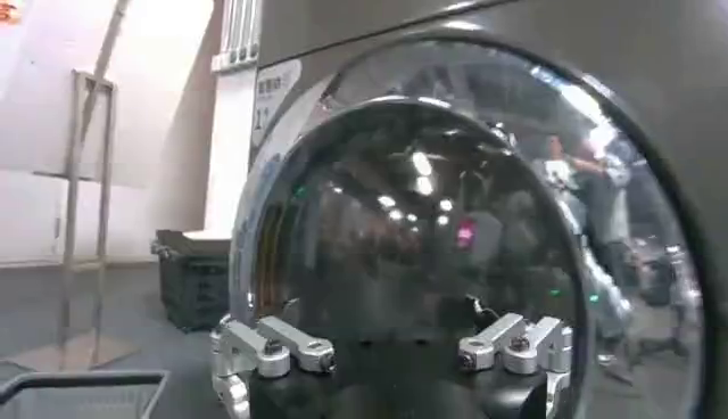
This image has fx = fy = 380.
**Question:** From the camera's point of view, which is nearer: the spot at (184,356) or the spot at (593,158)?
**Answer:** Of the spot at (184,356) and the spot at (593,158), the one in front from the camera's view is the spot at (593,158).

**Question:** Estimate the true distance between the spot at (184,356) and the spot at (149,126).
**Answer:** As the crow flies, the spot at (184,356) to the spot at (149,126) is 0.9 meters.

**Question:** How far into the scene is the spot at (32,203), counting from the camera?
**Answer:** The spot at (32,203) sits 2.6 meters from the camera.

**Question:** Ranking the spot at (249,249) and the spot at (60,172) by distance from the camera, which comes out farther?
**Answer:** Measured from the camera, the farther of the spot at (249,249) and the spot at (60,172) is the spot at (60,172).

